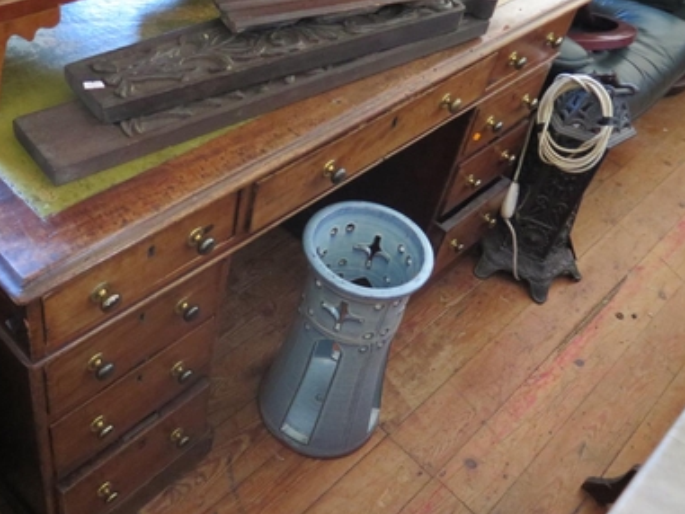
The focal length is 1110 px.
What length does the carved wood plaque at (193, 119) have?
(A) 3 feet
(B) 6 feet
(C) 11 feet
A
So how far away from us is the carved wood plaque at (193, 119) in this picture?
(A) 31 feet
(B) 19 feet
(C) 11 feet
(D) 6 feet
D
